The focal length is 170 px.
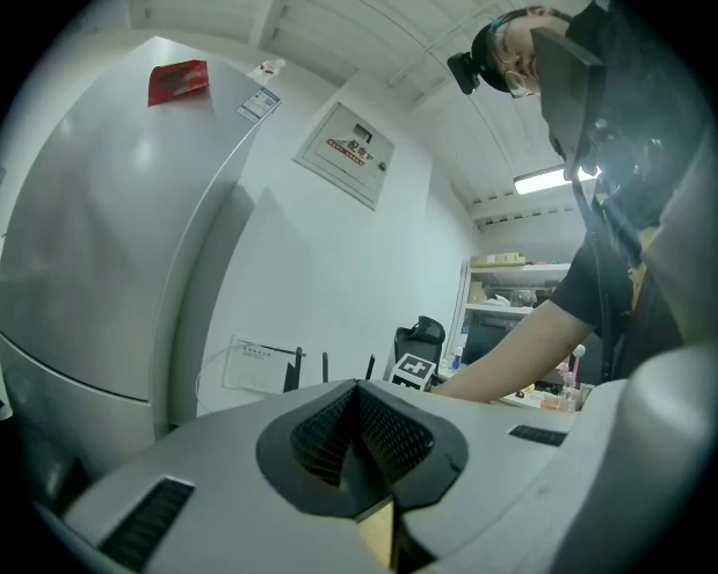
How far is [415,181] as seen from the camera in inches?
42.27

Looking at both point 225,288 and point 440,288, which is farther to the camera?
point 440,288

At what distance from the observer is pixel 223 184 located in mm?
395

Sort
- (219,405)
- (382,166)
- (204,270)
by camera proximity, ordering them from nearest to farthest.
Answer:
(219,405)
(204,270)
(382,166)

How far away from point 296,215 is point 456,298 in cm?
178.5

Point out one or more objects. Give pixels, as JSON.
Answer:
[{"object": "antennas", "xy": [297, 370]}]

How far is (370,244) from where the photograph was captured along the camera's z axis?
86.9 cm

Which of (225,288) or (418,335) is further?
(418,335)

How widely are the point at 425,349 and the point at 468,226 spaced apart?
1770mm

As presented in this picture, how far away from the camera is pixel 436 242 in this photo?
1553 mm

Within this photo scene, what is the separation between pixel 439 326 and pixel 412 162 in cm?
116.2

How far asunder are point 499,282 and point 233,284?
2453mm

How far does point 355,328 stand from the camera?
82.9cm

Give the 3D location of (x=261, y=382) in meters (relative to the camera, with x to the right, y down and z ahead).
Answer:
(-0.385, 0.374, 0.588)

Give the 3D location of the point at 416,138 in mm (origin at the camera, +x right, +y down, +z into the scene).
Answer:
(451, -1166, 1107)

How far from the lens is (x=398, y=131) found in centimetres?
99.6

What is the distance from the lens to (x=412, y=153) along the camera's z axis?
1066 mm

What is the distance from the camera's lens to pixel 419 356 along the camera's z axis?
3.477ft
